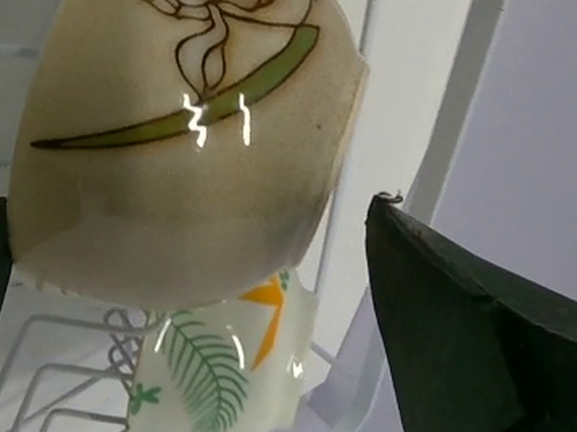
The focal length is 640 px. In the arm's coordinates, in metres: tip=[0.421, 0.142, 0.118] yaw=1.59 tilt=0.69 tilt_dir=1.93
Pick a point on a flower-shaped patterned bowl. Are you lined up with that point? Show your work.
Flower-shaped patterned bowl: pixel (220, 371)
Where the gripper would land, going straight down: (186, 214)
Error right in the picture ~ 0.010 m
Error up in the picture ~ -0.075 m
Picture right, in the arm's axes = (cos(yaw), sin(yaw)) = (cos(1.59), sin(1.59)) = (-0.019, 1.000)
Picture up, in the arm's axes = (-sin(yaw), cos(yaw)) = (-1.000, -0.019)
Move = error right * picture right + error up * picture up = 0.010 * (-0.019, 1.000) + (-0.075) * (-1.000, -0.019) = (0.075, 0.011) m
New position = tip + move = (0.421, 0.142) + (0.075, 0.011) = (0.496, 0.153) m
Distance to move = sqrt(0.075**2 + 0.011**2) = 0.076 m
Lined up (within 0.02 m)? 0.076 >= 0.02, so no
